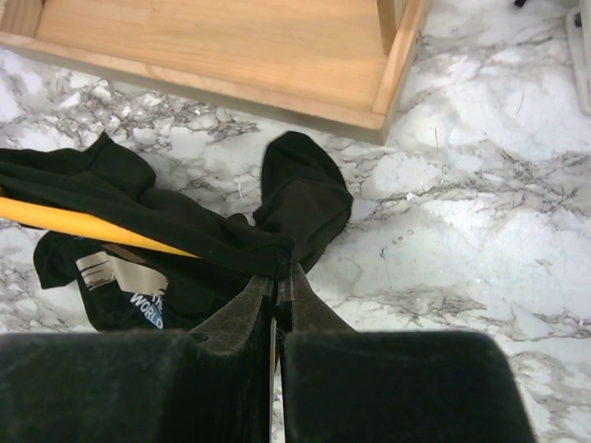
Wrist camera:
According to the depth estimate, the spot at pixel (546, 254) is 33.7 centimeters from the camera.
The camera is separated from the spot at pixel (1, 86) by 56.7 centimeters.
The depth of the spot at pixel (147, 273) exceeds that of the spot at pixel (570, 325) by 9.0 centimeters.
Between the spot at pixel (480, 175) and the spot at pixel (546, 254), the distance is 9.4 centimeters.
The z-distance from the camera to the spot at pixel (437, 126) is 37.3 centimeters.
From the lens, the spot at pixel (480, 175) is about 35.8 centimeters away.
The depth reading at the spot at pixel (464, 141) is 36.4 centimeters.
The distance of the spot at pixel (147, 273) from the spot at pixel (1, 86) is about 42.8 centimeters.
